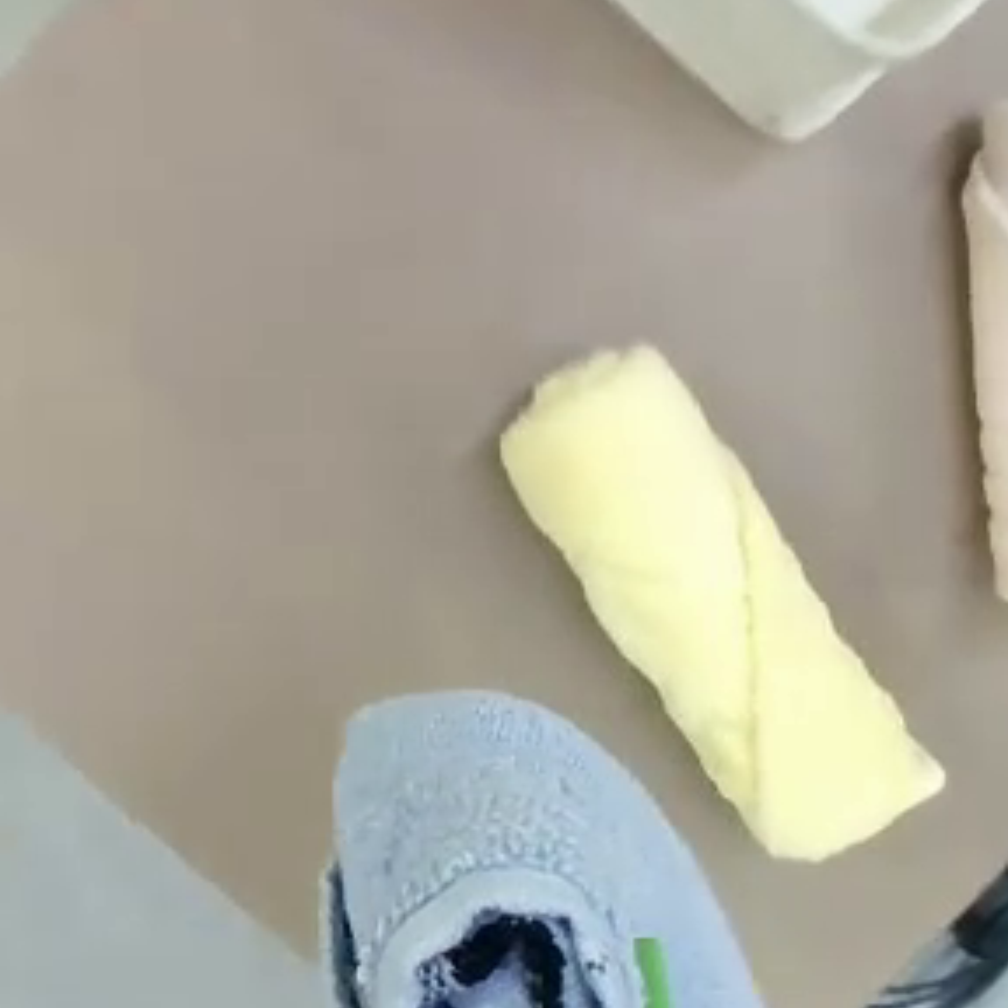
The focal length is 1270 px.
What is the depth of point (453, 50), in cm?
51.0
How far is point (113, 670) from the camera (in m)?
0.546
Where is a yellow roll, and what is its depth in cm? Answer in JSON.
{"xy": [621, 474], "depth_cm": 46.3}
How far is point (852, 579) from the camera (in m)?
0.588
